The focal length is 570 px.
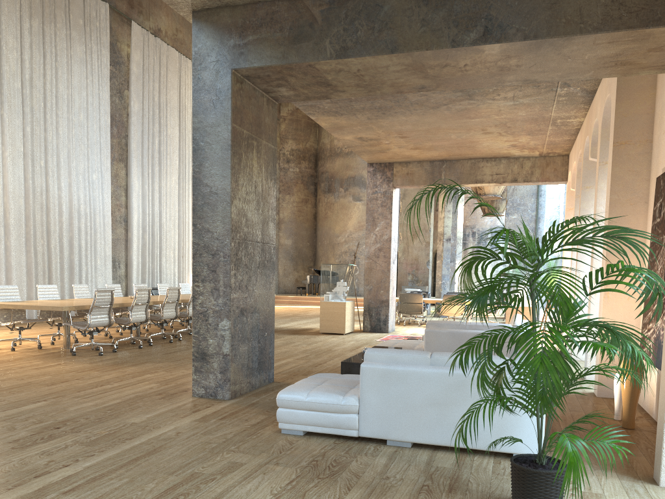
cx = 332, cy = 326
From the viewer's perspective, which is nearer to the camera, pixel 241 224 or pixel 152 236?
pixel 241 224

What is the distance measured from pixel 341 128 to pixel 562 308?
8029 millimetres

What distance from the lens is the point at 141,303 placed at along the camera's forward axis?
31.9ft

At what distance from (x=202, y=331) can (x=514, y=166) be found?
344 inches

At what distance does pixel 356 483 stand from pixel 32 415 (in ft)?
10.4

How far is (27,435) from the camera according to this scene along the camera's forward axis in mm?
4434

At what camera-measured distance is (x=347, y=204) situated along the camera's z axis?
2699 centimetres

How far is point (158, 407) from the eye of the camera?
5439 millimetres

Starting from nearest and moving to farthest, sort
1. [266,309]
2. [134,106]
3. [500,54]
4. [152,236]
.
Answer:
[500,54], [266,309], [134,106], [152,236]

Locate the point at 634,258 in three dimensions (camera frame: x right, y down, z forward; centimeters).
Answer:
(327, -74, 617)

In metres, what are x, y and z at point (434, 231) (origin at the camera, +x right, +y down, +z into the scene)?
(4.76, -4.45, 26.70)

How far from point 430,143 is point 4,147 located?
951cm

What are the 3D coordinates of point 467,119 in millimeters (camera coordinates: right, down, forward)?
(2194, -3350, 9248)

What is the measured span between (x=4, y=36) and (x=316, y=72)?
10.9 m

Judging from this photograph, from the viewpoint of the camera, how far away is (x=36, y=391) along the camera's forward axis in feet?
19.8

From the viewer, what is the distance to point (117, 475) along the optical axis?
11.9 feet

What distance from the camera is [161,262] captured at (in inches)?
738

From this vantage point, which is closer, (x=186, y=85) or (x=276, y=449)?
(x=276, y=449)

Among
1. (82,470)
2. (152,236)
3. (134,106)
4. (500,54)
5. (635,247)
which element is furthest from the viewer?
(152,236)

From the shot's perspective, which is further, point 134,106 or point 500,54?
point 134,106

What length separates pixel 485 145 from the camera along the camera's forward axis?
1097 cm

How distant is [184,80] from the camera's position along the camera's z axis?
19.5 meters

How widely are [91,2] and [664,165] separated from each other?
15459 mm
